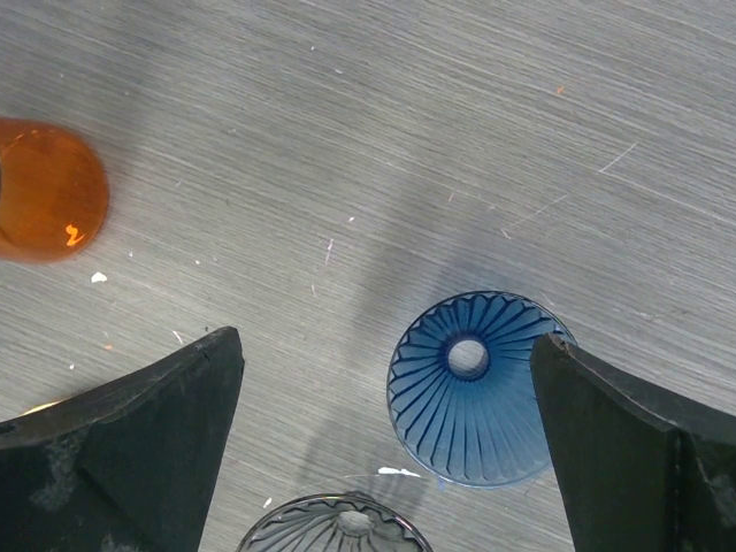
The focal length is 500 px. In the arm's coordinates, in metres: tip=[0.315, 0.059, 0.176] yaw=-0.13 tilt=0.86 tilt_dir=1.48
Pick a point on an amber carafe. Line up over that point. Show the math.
Amber carafe: at (9, 178)
Spot straight below the gripper: (401, 305)
Gap right in the picture ≈ -0.194 m
Gap up in the picture ≈ 0.068 m
Picture right, in the arm's axes = (cos(yaw), sin(yaw)) = (cos(-0.13), sin(-0.13)) = (0.992, -0.130)
Picture up, in the arm's axes = (-sin(yaw), cos(yaw)) = (0.130, 0.992)
Move = gap right × picture right + gap up × picture up = -0.194 × (0.992, -0.130) + 0.068 × (0.130, 0.992) = (-0.184, 0.093) m
New position = tip + move = (0.315, 0.059) + (-0.184, 0.093) = (0.131, 0.152) m
Length of the move = √((-0.184)² + 0.093²) = 0.206 m
Already lined up (within 0.02 m)? 0.206 ≥ 0.02, so no
